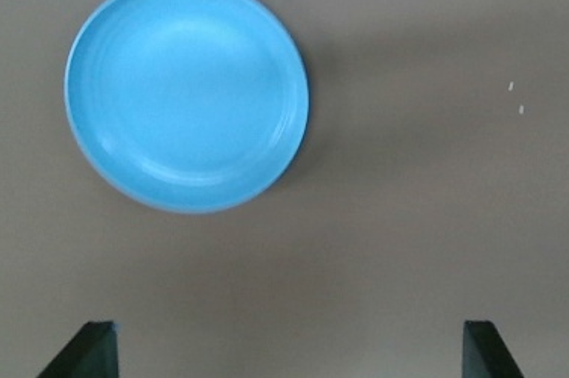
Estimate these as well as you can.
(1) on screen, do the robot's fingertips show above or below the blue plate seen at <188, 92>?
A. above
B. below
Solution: B
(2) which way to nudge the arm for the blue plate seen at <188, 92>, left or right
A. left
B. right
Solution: A
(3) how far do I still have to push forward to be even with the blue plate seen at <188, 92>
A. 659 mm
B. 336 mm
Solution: B
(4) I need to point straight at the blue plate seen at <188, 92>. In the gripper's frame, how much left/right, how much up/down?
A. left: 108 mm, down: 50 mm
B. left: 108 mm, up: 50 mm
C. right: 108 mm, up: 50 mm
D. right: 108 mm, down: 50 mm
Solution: B
